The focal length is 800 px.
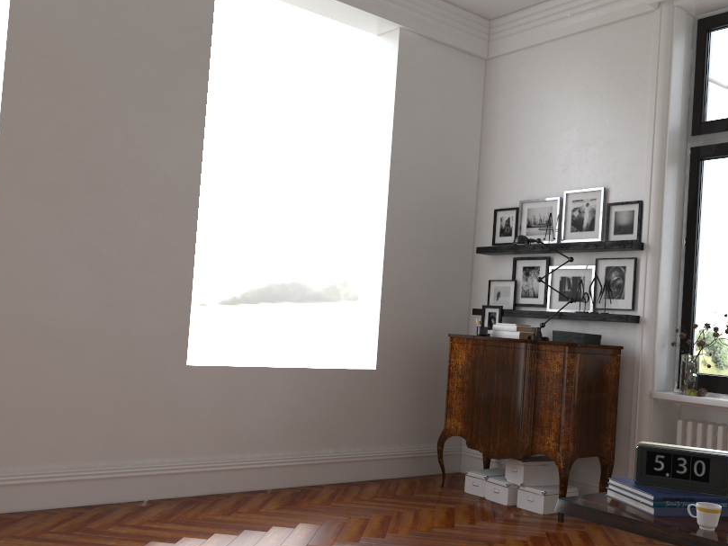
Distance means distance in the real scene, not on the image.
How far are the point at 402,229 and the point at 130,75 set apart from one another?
8.04ft

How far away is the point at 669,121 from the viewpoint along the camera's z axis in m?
5.65

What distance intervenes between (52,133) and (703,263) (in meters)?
4.41

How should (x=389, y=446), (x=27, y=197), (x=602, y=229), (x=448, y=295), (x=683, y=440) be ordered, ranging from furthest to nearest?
(x=448, y=295)
(x=389, y=446)
(x=602, y=229)
(x=683, y=440)
(x=27, y=197)

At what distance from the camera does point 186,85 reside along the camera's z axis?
537 cm

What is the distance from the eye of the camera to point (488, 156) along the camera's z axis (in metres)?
7.00

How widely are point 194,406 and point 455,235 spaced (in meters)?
2.75

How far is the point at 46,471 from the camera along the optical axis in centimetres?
477

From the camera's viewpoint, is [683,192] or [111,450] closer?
[111,450]

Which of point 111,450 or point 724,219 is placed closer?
point 111,450

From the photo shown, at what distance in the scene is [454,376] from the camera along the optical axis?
617cm

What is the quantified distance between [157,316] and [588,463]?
329 cm

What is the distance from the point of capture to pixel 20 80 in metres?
4.73

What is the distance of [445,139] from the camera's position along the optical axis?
269 inches

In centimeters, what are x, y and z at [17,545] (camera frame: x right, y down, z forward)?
(-175, 138, 403)

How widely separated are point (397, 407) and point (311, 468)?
3.04 feet

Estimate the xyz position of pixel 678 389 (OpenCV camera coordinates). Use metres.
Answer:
(2.26, 0.83, 5.66)

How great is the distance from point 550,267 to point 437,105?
168 cm

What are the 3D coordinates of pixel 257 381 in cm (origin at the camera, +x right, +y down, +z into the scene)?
(-76, 78, 568)

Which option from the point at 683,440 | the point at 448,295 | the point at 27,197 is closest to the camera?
the point at 27,197

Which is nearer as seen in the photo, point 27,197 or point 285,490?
point 27,197

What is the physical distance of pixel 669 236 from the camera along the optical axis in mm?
5639

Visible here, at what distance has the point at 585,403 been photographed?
541 cm
